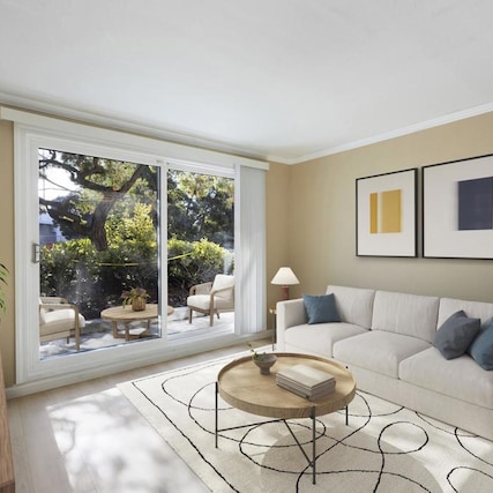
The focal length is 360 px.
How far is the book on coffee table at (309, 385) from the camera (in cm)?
222.9
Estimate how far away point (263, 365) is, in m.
2.564
